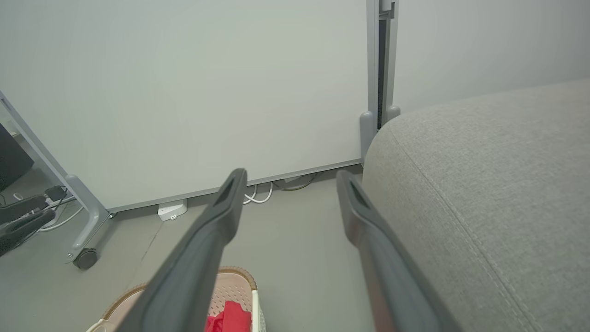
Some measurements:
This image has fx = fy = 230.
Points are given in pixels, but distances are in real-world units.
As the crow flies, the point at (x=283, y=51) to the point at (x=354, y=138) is 33 cm.
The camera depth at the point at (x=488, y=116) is 30 cm.
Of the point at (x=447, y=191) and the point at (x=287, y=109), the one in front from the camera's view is the point at (x=447, y=191).
